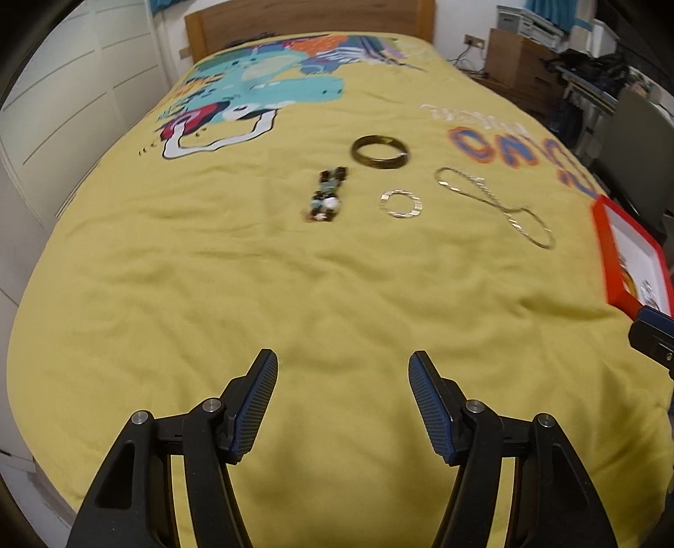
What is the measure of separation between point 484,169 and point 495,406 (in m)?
0.30

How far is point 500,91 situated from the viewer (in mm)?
1052

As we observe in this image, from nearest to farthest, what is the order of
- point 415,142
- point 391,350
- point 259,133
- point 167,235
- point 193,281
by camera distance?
point 391,350, point 193,281, point 167,235, point 415,142, point 259,133

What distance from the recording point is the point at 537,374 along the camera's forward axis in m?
0.16

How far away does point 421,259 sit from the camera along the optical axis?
0.718ft

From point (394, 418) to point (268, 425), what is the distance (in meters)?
0.09

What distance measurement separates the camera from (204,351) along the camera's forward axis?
7.34 inches

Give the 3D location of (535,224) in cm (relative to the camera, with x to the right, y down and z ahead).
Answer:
(23.4, -7.6, 24.5)

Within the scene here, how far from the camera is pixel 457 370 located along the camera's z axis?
0.554 feet

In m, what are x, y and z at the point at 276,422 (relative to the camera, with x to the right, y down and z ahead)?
(-0.046, 0.094, 0.160)

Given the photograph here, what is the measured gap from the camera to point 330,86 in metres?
0.50

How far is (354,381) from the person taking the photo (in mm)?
171

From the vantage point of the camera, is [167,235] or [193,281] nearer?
[193,281]

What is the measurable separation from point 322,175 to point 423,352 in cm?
23.4

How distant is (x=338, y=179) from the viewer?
0.888ft

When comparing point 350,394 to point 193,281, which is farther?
point 193,281

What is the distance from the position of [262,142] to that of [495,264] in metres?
0.35
